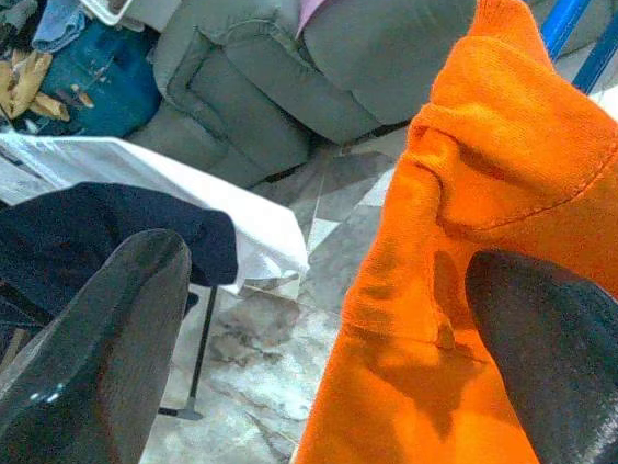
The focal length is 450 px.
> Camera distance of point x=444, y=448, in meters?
approx. 0.113 meters
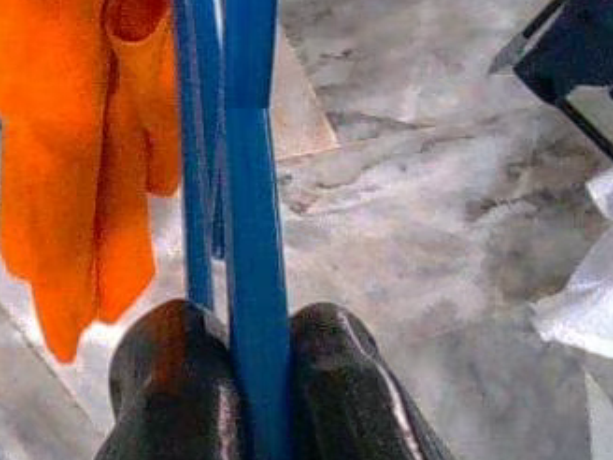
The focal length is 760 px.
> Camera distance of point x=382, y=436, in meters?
approx. 0.065 meters
